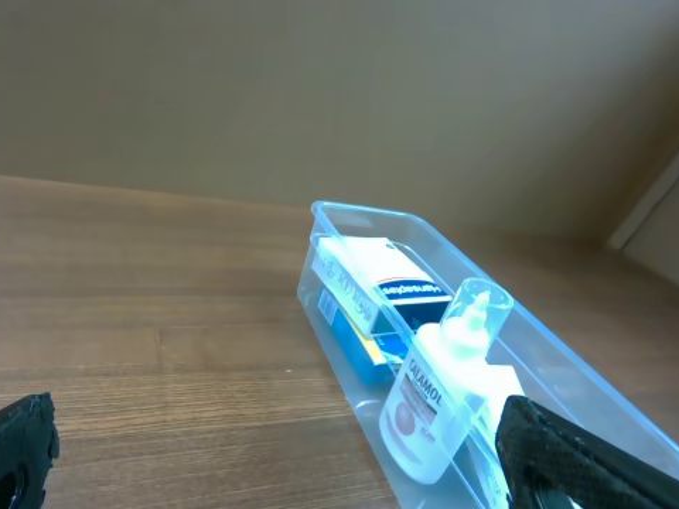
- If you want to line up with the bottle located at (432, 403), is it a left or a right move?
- Right, I think.
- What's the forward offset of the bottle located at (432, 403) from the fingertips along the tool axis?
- 13.4 cm more.
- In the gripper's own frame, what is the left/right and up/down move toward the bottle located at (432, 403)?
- The gripper should go 9.1 cm to the right and 12.6 cm down.
